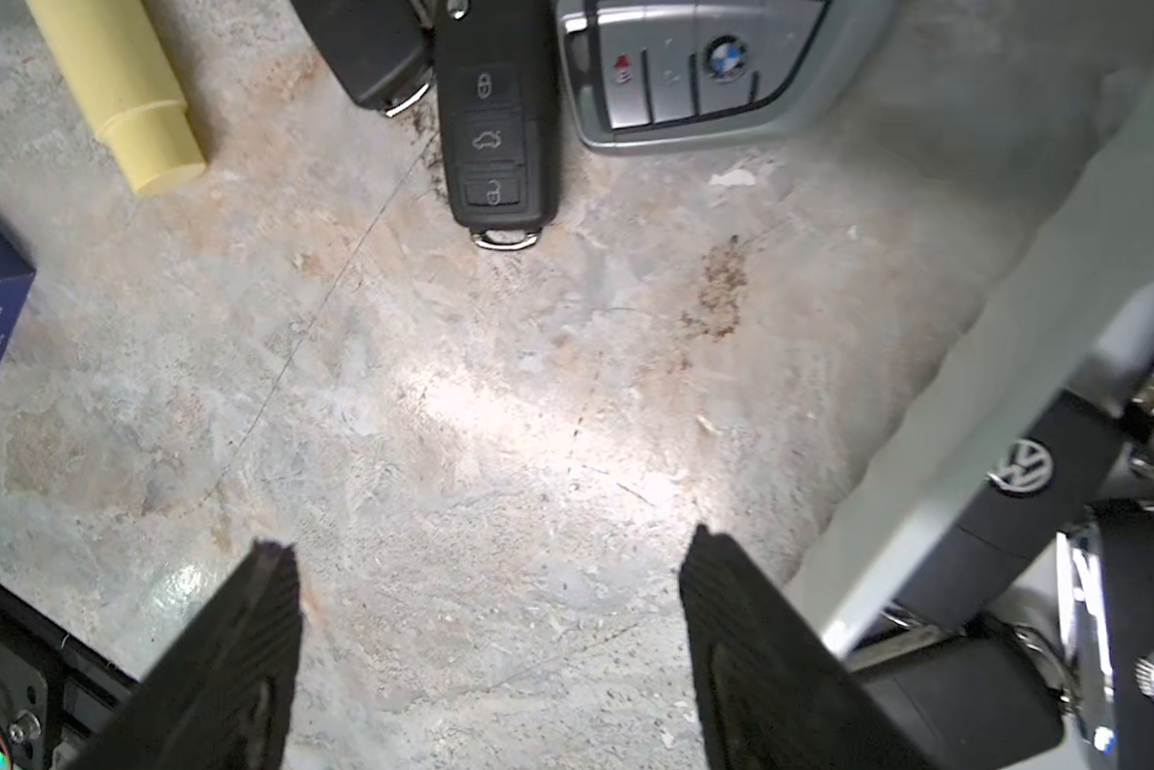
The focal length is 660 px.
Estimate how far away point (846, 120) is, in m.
0.168
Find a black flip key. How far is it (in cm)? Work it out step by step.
Pixel: (499, 72)
Endpoints: (440, 117), (558, 110)
Apparent span = sqrt((558 - 440)^2 + (117 - 110)^2) = 118 px
True span ≈ 3.4 cm
Distance from the camera = focal length * true span / apparent span = 660 * 3.4 / 118 = 19.0 cm
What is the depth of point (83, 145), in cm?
25.9
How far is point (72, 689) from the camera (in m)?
0.306
